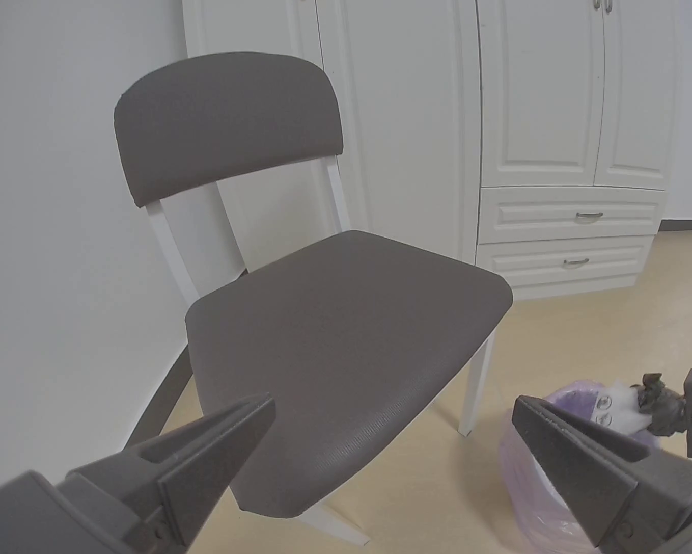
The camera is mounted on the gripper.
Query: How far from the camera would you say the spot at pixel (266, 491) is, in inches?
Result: 6.4
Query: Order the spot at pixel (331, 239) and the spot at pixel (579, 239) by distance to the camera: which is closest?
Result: spot at pixel (331, 239)
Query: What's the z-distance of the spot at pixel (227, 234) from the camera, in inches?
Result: 45.1
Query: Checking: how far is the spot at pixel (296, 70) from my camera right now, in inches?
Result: 15.7
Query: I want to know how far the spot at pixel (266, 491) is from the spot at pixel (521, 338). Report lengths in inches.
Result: 32.9
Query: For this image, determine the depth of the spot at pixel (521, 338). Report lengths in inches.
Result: 28.4
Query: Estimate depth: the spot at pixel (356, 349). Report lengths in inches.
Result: 10.6
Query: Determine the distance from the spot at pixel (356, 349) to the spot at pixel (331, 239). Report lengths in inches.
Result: 11.5
